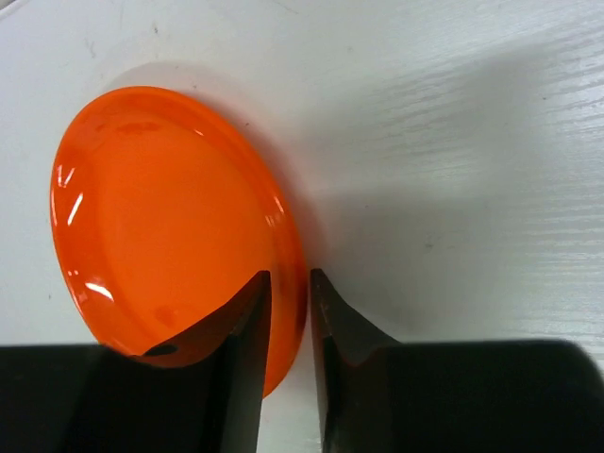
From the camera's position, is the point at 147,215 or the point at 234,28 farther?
the point at 147,215

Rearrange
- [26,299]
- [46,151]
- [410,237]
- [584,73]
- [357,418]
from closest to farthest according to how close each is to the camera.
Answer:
[357,418] < [584,73] < [410,237] < [46,151] < [26,299]

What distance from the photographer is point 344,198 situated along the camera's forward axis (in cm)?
13.8

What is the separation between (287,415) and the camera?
17.9 centimetres

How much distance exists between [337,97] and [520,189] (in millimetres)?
66

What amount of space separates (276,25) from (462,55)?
0.065 m

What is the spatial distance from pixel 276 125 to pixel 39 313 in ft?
0.779

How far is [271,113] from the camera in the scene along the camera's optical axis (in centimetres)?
14.2

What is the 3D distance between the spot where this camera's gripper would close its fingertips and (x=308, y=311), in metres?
0.017

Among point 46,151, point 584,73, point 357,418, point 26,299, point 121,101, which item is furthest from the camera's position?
point 26,299

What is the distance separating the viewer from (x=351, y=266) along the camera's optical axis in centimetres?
14.4

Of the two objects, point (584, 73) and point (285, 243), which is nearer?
point (584, 73)

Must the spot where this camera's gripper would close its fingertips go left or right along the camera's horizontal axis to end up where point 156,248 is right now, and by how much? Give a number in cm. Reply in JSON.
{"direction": "left", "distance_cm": 6.5}

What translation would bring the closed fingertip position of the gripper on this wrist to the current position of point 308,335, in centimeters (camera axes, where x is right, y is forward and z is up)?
(0.7, 1.0, -2.6)

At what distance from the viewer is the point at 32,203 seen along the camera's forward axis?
0.758ft

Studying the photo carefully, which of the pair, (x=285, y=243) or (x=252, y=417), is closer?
(x=252, y=417)

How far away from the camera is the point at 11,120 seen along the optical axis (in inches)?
8.59

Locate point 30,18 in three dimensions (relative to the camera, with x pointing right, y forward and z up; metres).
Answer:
(-0.140, 0.189, 0.108)

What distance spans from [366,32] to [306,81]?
0.085 feet

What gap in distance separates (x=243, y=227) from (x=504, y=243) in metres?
0.095

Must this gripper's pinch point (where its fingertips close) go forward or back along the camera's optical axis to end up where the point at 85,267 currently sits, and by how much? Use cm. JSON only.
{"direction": "forward", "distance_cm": 5.1}

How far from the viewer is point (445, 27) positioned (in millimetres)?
110

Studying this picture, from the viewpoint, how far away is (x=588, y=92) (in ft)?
0.325

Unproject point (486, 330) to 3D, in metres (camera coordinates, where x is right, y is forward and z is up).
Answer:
(0.063, 0.127, -0.035)

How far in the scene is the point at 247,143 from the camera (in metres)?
0.145

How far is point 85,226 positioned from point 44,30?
10.0cm

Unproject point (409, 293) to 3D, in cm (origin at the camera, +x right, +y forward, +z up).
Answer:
(3.8, 13.6, -2.3)
